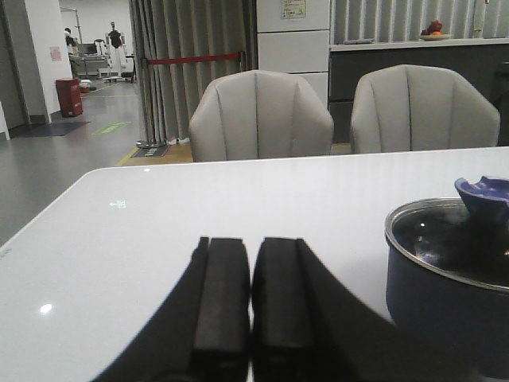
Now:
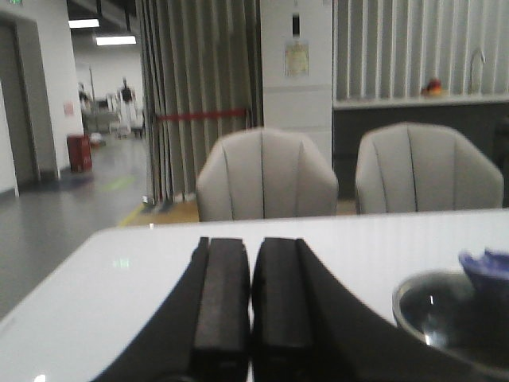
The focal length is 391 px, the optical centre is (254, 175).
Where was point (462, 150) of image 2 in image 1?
[461, 89]
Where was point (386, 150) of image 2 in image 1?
[384, 90]
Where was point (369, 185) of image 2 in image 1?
[365, 126]
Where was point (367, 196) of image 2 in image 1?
[362, 136]
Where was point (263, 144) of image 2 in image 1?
[257, 85]
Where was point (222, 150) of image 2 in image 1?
[215, 92]
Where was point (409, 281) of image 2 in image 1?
[403, 207]
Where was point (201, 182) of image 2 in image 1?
[195, 124]
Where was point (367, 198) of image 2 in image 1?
[362, 138]
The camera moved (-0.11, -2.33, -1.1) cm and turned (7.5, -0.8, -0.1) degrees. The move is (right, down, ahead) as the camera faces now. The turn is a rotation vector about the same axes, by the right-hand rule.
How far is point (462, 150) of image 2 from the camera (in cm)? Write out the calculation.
Same point in image 1: (461, 89)
Lens distortion: small
Without the rotation = (461, 89) rotated by (-7.5, 0.8, 0.1) degrees = (464, 141)
Disparity in y = 141 - 150 = -9 px, too small to triangulate
Depth ~ 133.3 cm
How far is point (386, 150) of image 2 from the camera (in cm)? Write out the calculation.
Same point in image 1: (384, 90)
Lens distortion: small
Without the rotation = (384, 90) rotated by (-7.5, 0.8, 0.1) degrees = (388, 142)
Disparity in y = 142 - 150 = -8 px, too small to triangulate
Depth ~ 135.4 cm
